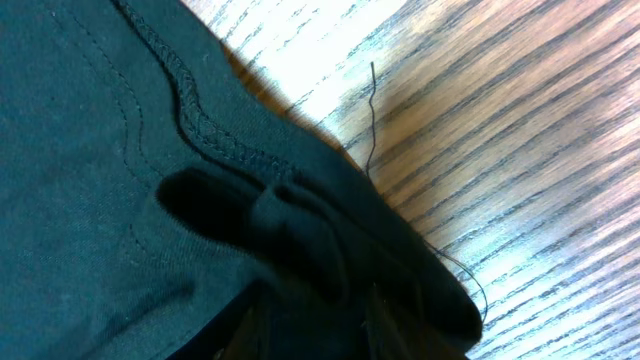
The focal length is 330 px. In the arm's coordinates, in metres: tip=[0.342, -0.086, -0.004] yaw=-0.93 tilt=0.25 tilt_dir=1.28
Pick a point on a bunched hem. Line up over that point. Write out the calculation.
Bunched hem: at (310, 225)
Spot straight below the gripper: (316, 297)
Gap right in the image ≈ -0.001 m
Gap up in the image ≈ 0.022 m
Image right, in the arm's axes = (cos(yaw), sin(yaw)) = (cos(-0.93), sin(-0.93)) = (0.598, -0.802)
Image up, in the arm's axes = (-sin(yaw), cos(yaw)) = (0.802, 0.598)
Move = gap right · image right + gap up · image up = -0.001 · (0.598, -0.802) + 0.022 · (0.802, 0.598) = (0.017, 0.014) m
Goal = tip + move = (0.342, -0.086) + (0.017, 0.014) = (0.359, -0.072) m
Length of the move = √(0.017² + 0.014²) = 0.022 m
Lined up to begin with (within 0.02 m)? 0.022 ≥ 0.02, so no
